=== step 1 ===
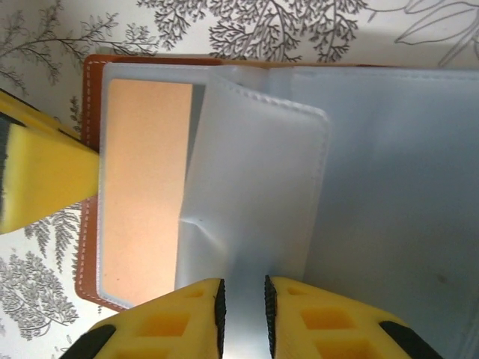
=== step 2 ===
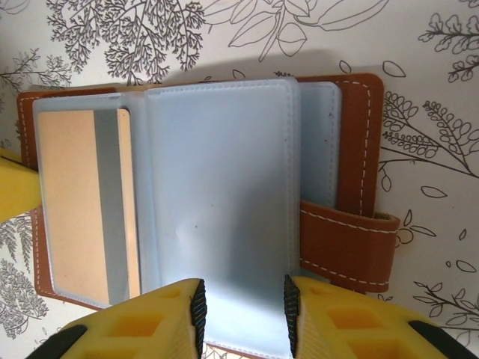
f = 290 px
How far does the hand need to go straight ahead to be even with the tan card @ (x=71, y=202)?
approx. 46 mm
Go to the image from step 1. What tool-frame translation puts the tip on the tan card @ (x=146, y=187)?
left: 35 mm; up: 24 mm; forward: 25 mm
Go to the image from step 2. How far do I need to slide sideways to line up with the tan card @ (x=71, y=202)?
left: 78 mm
